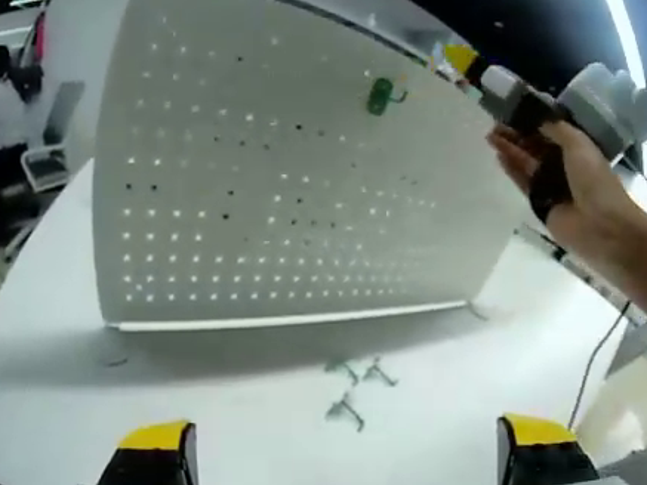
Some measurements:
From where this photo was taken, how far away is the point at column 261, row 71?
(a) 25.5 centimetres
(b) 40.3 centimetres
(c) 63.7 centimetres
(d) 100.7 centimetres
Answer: (a) 25.5 centimetres
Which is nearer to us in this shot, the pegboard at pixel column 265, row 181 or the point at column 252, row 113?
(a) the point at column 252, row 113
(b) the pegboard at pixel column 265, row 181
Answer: (a) the point at column 252, row 113
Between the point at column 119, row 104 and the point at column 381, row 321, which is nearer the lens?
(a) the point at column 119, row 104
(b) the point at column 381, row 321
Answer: (a) the point at column 119, row 104
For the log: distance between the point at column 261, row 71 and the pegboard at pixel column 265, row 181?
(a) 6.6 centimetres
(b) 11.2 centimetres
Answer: (b) 11.2 centimetres
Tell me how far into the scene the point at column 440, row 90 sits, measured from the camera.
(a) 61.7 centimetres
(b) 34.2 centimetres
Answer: (b) 34.2 centimetres
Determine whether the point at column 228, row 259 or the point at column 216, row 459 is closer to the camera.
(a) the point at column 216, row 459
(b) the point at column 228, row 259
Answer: (a) the point at column 216, row 459
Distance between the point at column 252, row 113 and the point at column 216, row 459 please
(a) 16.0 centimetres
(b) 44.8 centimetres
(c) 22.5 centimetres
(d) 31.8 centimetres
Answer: (d) 31.8 centimetres
